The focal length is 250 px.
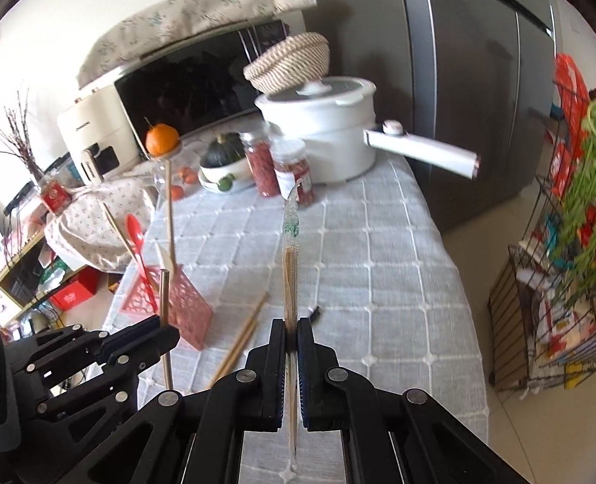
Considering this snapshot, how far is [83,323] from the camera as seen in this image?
29.34 inches

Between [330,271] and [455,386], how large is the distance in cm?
22.7

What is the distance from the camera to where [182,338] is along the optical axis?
0.862ft

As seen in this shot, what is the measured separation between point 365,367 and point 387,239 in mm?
196

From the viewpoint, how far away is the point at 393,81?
482 millimetres

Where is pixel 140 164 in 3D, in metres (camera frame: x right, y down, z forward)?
(-0.465, -0.242, 0.624)

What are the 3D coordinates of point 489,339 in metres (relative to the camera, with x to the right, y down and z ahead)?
(0.489, 0.233, 0.468)

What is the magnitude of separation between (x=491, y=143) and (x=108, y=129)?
42.87 inches

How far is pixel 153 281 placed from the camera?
0.290 metres

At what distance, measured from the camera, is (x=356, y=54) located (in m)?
0.538

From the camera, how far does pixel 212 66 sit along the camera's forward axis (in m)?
0.486

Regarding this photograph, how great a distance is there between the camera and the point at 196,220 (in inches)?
19.59

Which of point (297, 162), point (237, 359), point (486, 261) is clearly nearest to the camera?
point (237, 359)

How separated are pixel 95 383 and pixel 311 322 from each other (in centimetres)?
25.4

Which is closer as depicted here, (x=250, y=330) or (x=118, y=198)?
(x=250, y=330)

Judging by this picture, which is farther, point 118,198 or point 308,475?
point 118,198

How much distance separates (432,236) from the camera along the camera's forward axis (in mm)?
354

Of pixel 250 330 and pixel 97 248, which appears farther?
pixel 97 248

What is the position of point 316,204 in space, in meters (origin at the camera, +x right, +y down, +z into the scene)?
(0.033, -0.068, 0.457)

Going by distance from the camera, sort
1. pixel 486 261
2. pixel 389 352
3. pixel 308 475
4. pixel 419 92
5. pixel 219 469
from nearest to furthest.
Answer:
pixel 219 469, pixel 308 475, pixel 389 352, pixel 419 92, pixel 486 261

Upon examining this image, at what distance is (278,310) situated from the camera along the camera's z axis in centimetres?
32.3

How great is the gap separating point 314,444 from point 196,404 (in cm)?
20.9

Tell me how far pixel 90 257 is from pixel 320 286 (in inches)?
30.29
